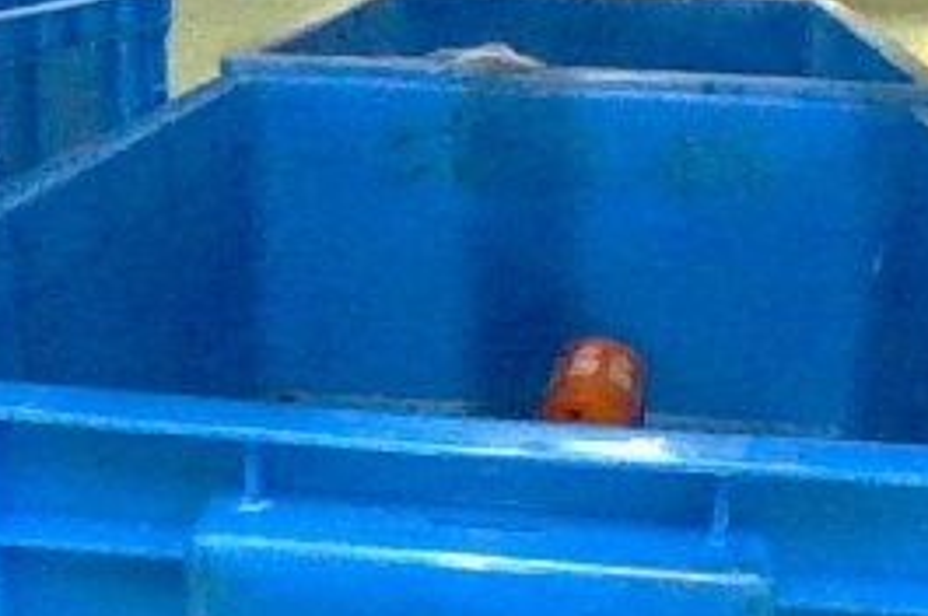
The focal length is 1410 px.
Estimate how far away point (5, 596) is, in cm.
27.8
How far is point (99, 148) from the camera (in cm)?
48.6
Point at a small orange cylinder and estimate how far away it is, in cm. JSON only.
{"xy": [597, 379], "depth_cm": 63.3}
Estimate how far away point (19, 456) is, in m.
0.265
